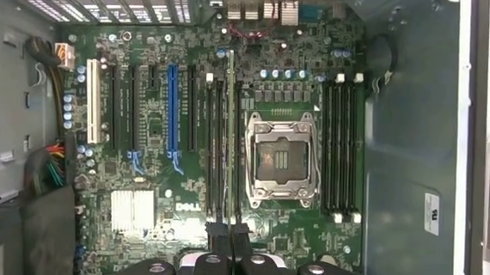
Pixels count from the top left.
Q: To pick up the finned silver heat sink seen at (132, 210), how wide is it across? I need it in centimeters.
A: 4.5 centimeters
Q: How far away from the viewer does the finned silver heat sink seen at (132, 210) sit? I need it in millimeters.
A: 356 millimeters
